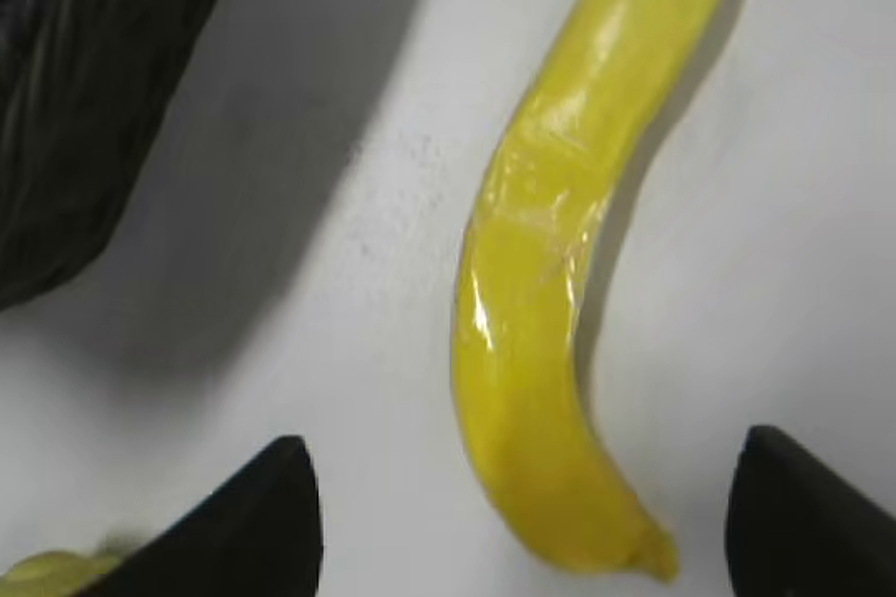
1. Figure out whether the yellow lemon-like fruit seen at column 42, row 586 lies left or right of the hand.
Left.
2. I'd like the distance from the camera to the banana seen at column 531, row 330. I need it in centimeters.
19.7 cm.
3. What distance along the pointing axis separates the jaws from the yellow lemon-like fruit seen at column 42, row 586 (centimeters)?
6.9 cm.
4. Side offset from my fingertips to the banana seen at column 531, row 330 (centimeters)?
Right 0.3 cm.
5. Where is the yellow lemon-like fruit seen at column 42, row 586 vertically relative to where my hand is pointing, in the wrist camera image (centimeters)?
Down 7.4 cm.
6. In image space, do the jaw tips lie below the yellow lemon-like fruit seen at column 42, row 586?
No.
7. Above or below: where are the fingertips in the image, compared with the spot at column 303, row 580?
Above.
